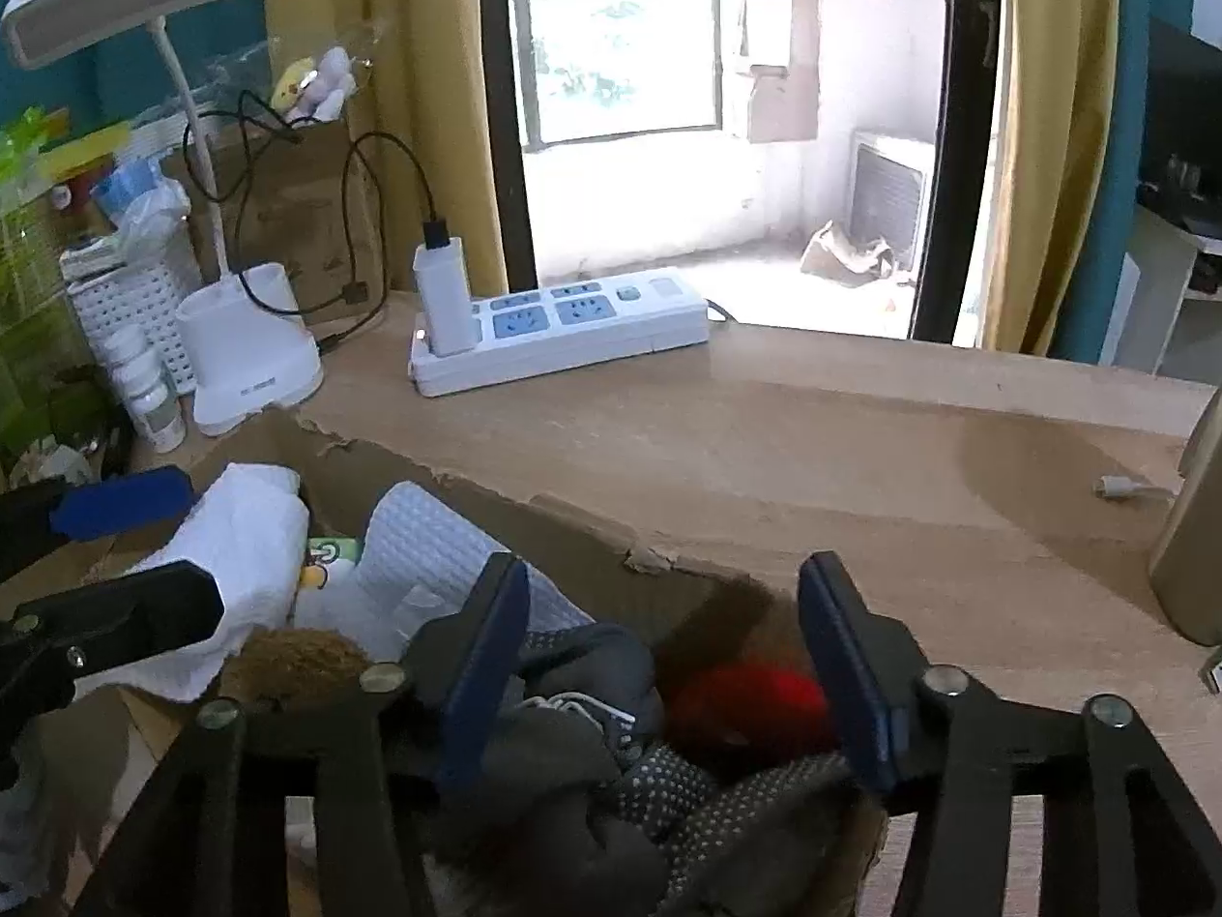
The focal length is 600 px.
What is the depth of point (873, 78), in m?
2.018
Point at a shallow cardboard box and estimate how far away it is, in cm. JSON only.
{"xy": [700, 618], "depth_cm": 15.5}
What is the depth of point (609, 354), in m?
0.368
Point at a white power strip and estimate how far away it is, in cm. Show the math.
Location: (635, 312)
Edge pixels: (410, 358), (701, 299)
Apparent span = √((701 − 410)² + (358 − 299)²) = 297 px
Actual span ≈ 18.6 cm
Distance = focal length × actual span ÷ apparent span = 600 × 18.6 ÷ 297 = 37.6 cm
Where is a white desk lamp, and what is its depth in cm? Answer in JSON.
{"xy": [248, 356], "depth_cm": 34.3}
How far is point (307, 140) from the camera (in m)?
0.342
